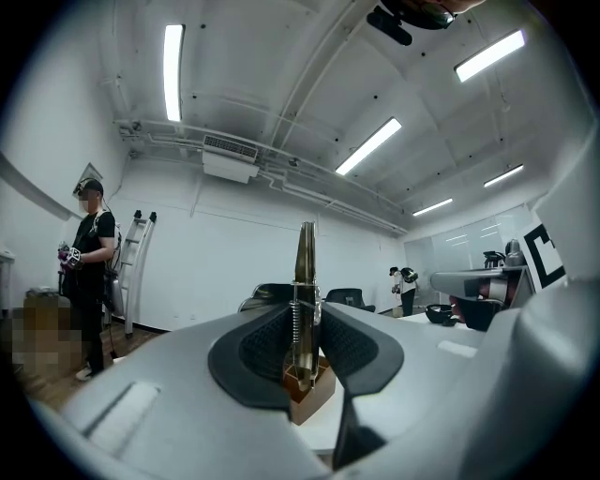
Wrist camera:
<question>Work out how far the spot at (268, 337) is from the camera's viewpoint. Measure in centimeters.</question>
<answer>7.2 cm</answer>
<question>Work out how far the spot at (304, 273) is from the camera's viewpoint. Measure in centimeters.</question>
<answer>10.0 cm</answer>
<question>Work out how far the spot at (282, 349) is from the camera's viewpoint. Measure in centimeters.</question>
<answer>8.4 cm</answer>
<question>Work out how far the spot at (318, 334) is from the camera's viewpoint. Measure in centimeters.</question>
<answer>8.9 cm</answer>
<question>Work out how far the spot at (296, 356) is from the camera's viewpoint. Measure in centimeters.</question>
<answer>9.0 cm</answer>
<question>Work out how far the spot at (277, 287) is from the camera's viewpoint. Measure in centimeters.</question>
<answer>10.1 cm</answer>
